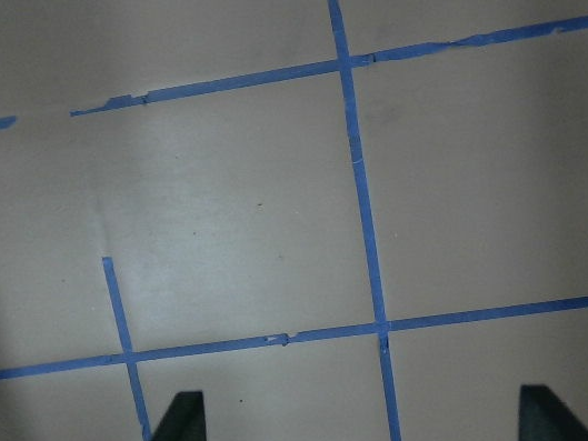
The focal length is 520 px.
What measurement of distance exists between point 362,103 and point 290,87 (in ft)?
0.21

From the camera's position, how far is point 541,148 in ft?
1.43

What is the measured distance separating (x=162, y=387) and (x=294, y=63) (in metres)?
0.33

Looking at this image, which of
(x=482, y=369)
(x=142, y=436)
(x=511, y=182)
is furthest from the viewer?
(x=142, y=436)

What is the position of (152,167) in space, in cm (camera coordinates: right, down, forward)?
(-12.8, -4.9, 47.8)

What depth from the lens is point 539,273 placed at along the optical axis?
455 millimetres

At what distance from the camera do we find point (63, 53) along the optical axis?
46.9 centimetres

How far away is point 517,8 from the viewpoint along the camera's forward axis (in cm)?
41.7

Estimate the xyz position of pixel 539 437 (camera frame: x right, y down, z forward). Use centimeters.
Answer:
(6.2, 5.5, 12.8)

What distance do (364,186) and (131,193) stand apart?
214mm

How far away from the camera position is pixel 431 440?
1.629ft

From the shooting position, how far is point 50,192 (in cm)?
49.4

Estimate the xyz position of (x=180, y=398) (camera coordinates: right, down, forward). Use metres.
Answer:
(-0.031, 0.048, 0.142)

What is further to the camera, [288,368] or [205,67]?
[288,368]

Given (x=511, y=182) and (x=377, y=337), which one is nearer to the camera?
(x=511, y=182)

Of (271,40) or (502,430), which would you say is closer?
(271,40)

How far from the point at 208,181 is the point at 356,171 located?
13.4cm

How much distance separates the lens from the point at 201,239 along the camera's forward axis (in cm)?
48.6

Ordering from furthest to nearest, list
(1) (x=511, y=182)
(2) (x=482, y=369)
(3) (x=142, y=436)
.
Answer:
(3) (x=142, y=436)
(2) (x=482, y=369)
(1) (x=511, y=182)

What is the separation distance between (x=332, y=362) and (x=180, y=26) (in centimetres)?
33.6

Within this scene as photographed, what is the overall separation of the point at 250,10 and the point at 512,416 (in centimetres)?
44.2

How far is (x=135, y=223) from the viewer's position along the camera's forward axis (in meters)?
0.49

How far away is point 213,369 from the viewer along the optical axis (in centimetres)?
50.8
